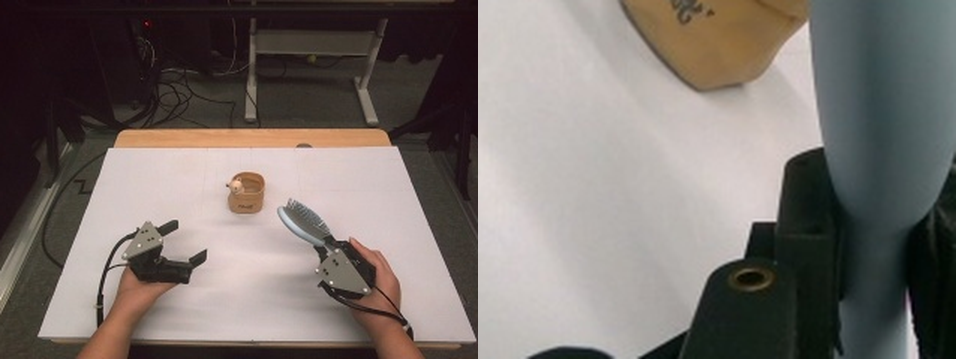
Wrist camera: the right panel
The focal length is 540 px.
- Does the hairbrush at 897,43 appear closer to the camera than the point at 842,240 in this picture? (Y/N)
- Y
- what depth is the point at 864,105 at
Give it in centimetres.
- 7.0 cm
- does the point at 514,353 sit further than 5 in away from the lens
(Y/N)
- Y
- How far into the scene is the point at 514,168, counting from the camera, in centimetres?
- 18.8 cm
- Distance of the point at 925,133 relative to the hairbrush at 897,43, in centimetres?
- 1.4 cm
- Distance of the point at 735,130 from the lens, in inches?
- 10.7 in
